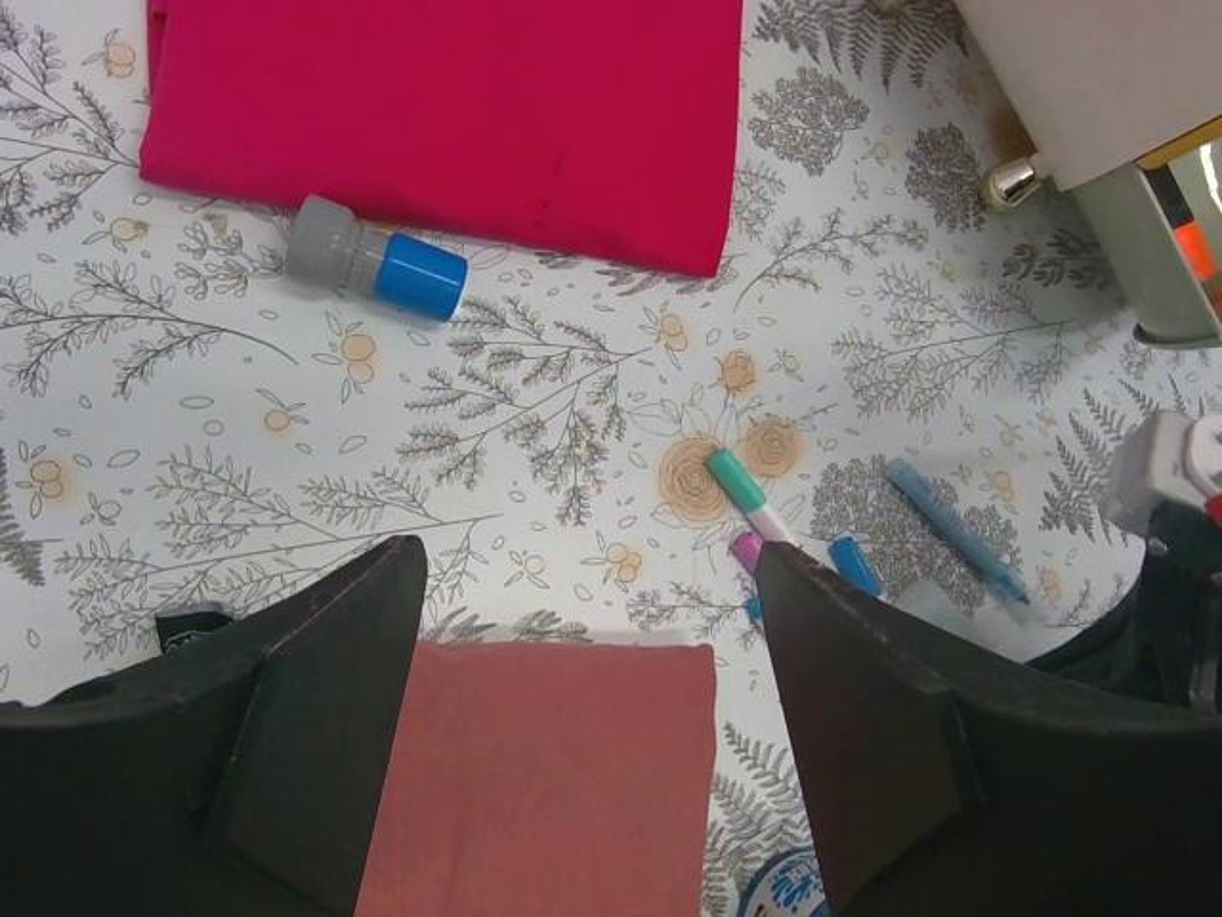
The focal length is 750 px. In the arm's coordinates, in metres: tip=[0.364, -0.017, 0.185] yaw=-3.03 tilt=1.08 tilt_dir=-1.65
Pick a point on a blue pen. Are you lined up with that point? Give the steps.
Blue pen: pixel (902, 472)
Spot straight below the gripper: (460, 573)
Error right in the picture ≈ 0.215 m
Error up in the picture ≈ 0.051 m
Picture right, in the arm's axes = (cos(yaw), sin(yaw)) = (cos(-3.03), sin(-3.03)) = (-0.994, -0.111)
Picture up, in the arm's axes = (-sin(yaw), cos(yaw)) = (0.111, -0.994)
Move = error right * picture right + error up * picture up = 0.215 * (-0.994, -0.111) + 0.051 * (0.111, -0.994) = (-0.208, -0.075) m
New position = tip + move = (0.364, -0.017) + (-0.208, -0.075) = (0.156, -0.092) m
Distance to move = sqrt((-0.208)^2 + (-0.075)^2) = 0.221 m
Lined up (within 0.02 m)? 0.221 >= 0.02, so no
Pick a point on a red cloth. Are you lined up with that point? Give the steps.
Red cloth: pixel (569, 125)
Spot straight below the gripper: (460, 573)
Error right in the picture ≈ 0.035 m
Error up in the picture ≈ 0.190 m
Picture right, in the arm's axes = (cos(yaw), sin(yaw)) = (cos(-3.03), sin(-3.03)) = (-0.994, -0.111)
Picture up, in the arm's axes = (-sin(yaw), cos(yaw)) = (0.111, -0.994)
Move = error right * picture right + error up * picture up = 0.035 * (-0.994, -0.111) + 0.190 * (0.111, -0.994) = (-0.014, -0.193) m
New position = tip + move = (0.364, -0.017) + (-0.014, -0.193) = (0.350, -0.210) m
Distance to move = sqrt((-0.014)^2 + (-0.193)^2) = 0.194 m
Lined up (within 0.02 m)? 0.194 >= 0.02, so no
